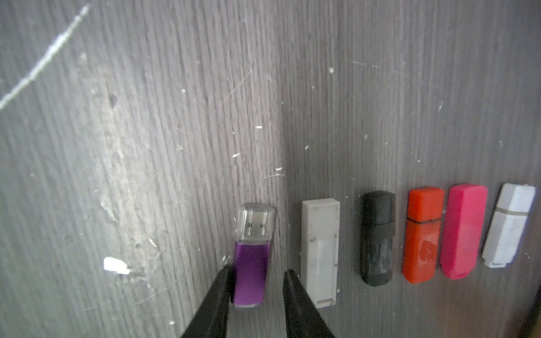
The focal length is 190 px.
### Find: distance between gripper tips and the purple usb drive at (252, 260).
13 mm

